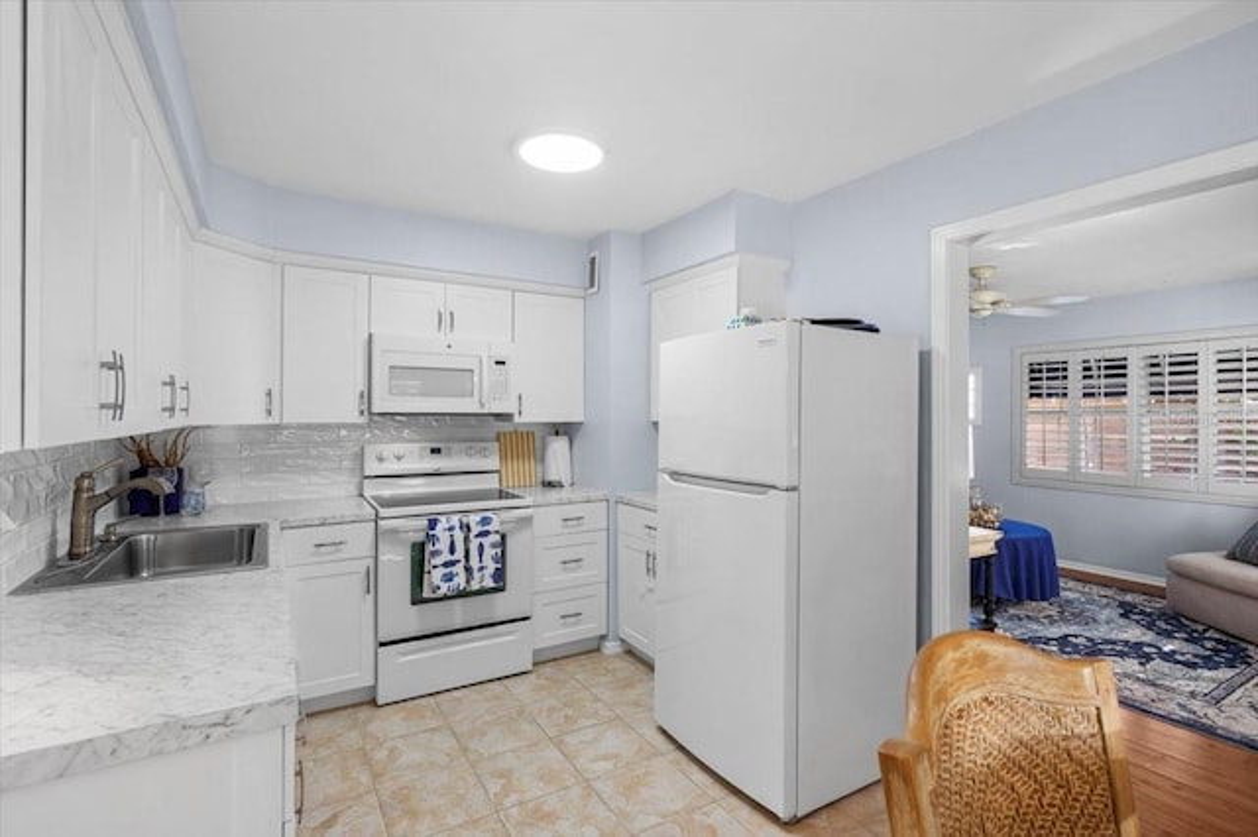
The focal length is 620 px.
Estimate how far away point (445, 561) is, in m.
2.96
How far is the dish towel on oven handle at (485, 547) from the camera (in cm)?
306.4
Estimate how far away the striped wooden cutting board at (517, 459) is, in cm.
391.2
